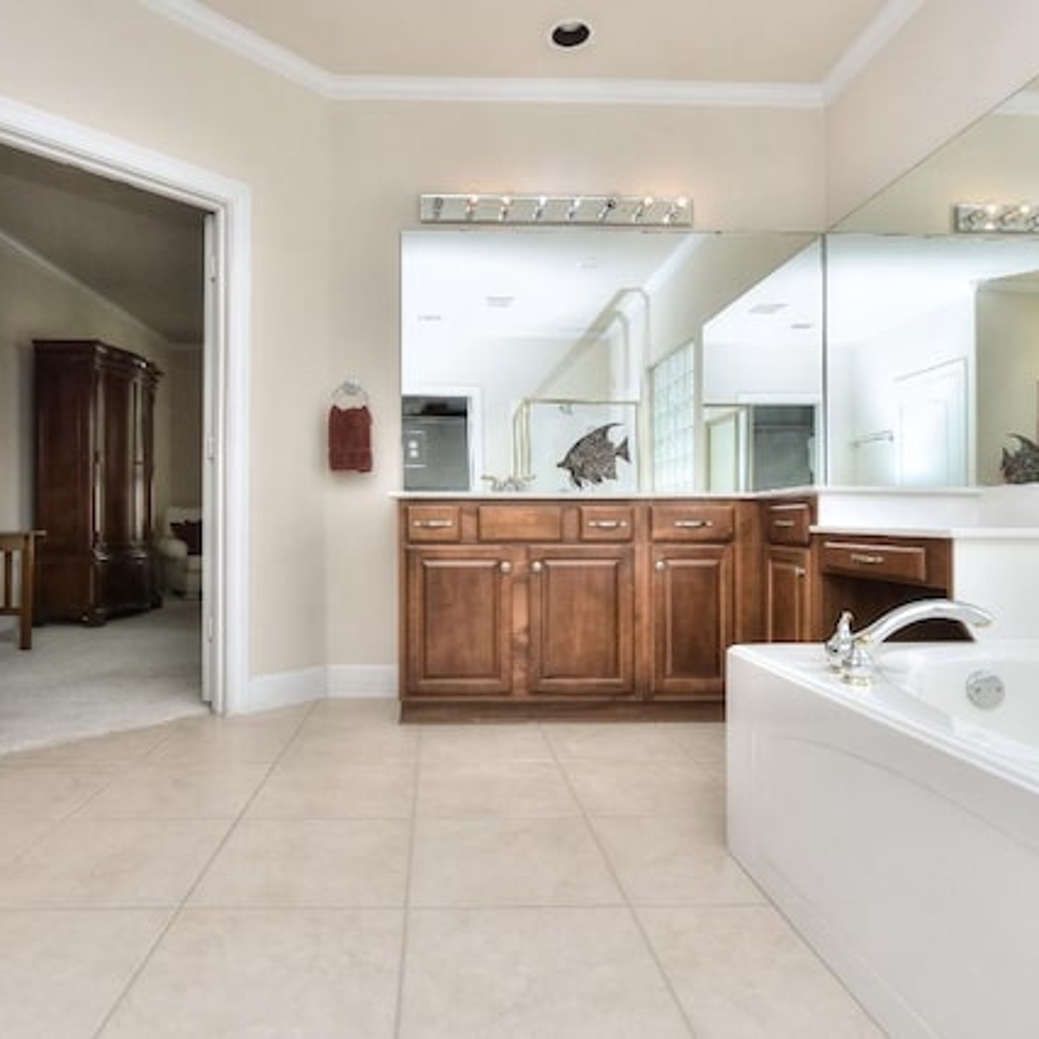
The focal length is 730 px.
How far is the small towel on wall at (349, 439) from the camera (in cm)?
326.2
